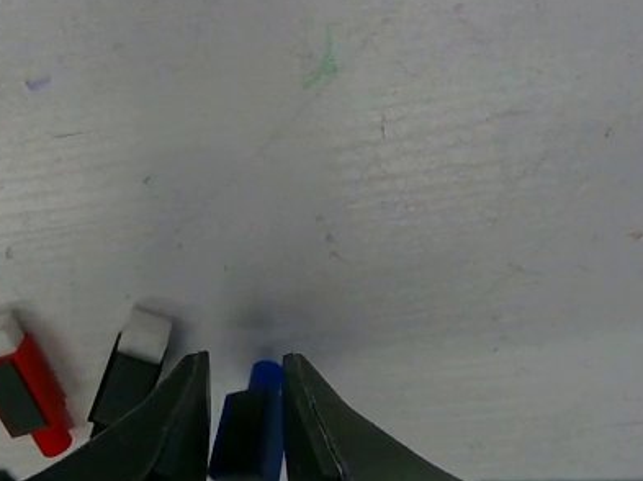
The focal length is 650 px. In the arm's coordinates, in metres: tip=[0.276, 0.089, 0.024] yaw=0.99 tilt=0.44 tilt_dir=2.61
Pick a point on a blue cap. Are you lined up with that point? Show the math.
Blue cap: at (267, 375)
Where the gripper would land: (246, 310)
Error right in the image ≈ 0.006 m
Error up in the image ≈ -0.014 m
Image right, in the arm's axes = (cos(yaw), sin(yaw)) = (cos(0.99), sin(0.99)) = (0.549, 0.836)
Image up, in the arm's axes = (-sin(yaw), cos(yaw)) = (-0.836, 0.549)
Move = error right × image right + error up × image up = 0.006 × (0.549, 0.836) + (-0.014) × (-0.836, 0.549) = (0.015, -0.003) m
Target = tip + move = (0.276, 0.089) + (0.015, -0.003) = (0.291, 0.086) m
Distance to move = √(0.015² + (-0.003)²) = 0.015 m
Lined up (within 0.02 m)? 0.015 < 0.02, so yes
